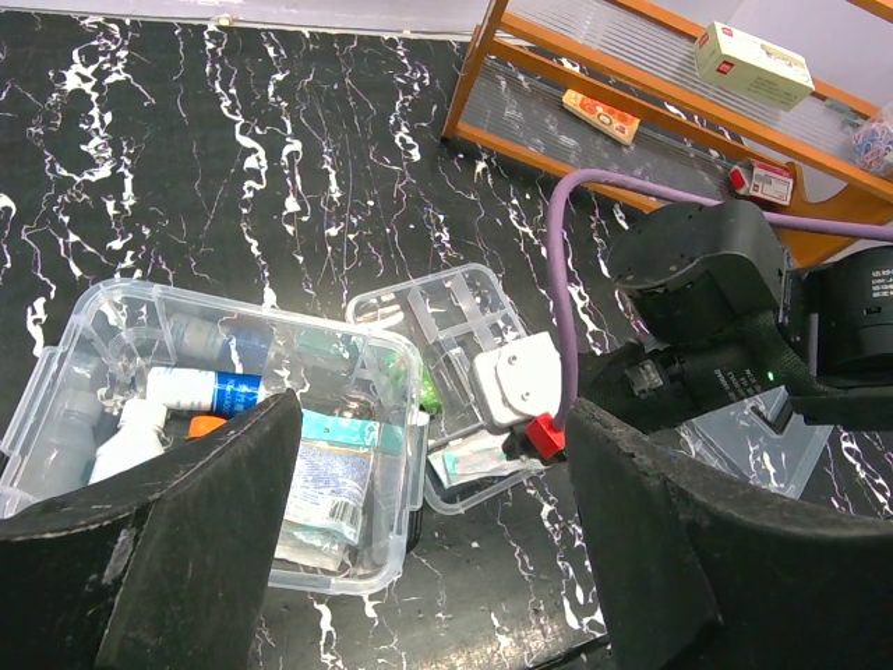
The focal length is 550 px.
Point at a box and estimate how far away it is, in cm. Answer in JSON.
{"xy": [736, 62], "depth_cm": 53.3}
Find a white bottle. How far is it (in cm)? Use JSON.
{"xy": [134, 443], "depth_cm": 37.5}
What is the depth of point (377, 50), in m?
0.666
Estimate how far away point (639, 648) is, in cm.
9.4
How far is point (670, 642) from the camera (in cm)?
8.2
